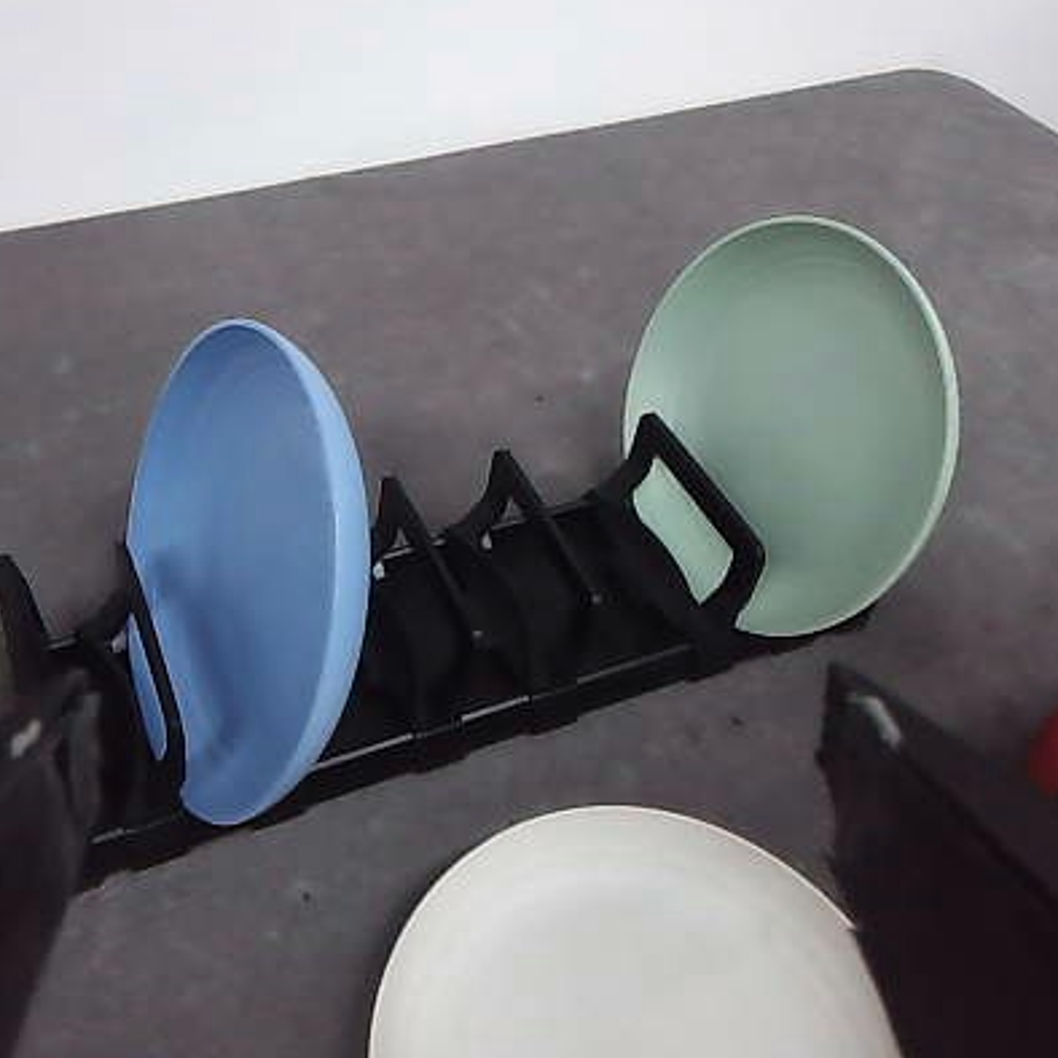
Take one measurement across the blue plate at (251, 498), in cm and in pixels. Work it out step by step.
True span: about 19.0 cm
Edges: (206, 331), (302, 775)
Span in pixels = sqrt((302 - 206)^2 + (775 - 331)^2) = 454 px
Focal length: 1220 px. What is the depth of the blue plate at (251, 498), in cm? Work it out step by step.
Depth = focal length * true span / span in pixels = 1220 * 19.0 / 454 = 51.1 cm
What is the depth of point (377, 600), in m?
0.591
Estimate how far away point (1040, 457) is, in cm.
74.0
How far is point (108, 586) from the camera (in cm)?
60.9
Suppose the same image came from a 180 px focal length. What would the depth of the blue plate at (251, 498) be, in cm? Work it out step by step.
Depth = focal length * true span / span in pixels = 180 * 19.0 / 454 = 7.5 cm
